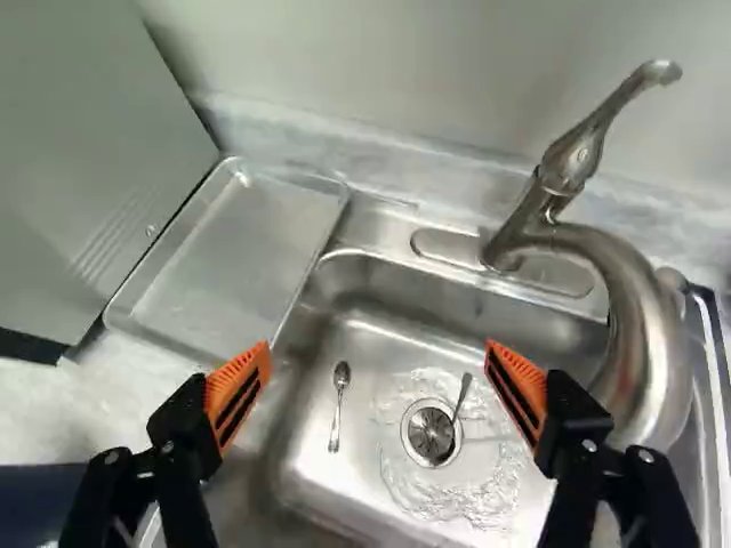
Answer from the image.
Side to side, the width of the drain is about 4.3 inches.
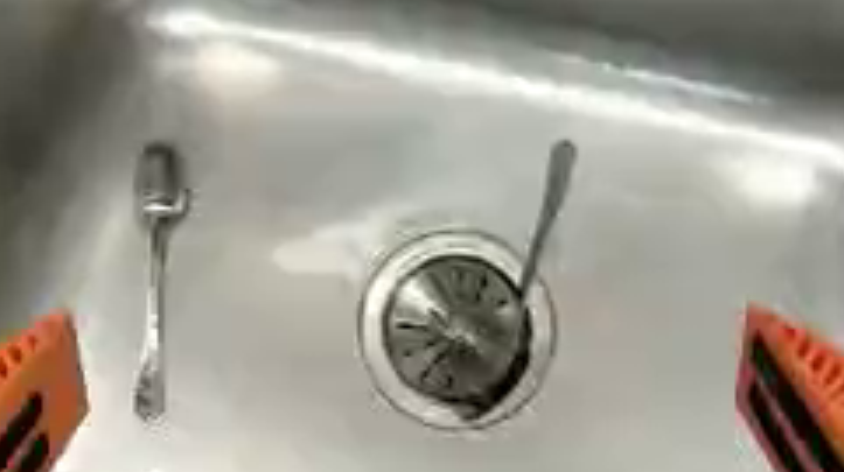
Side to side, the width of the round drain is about 4.3 inches.
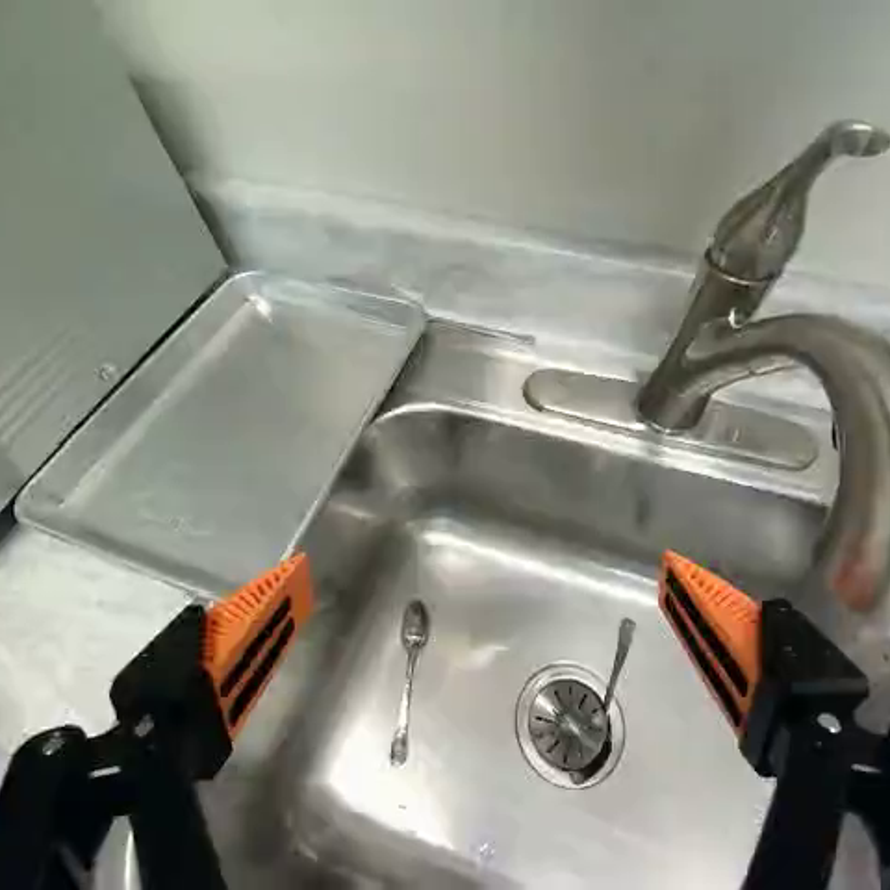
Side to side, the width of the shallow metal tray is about 12.6 inches.
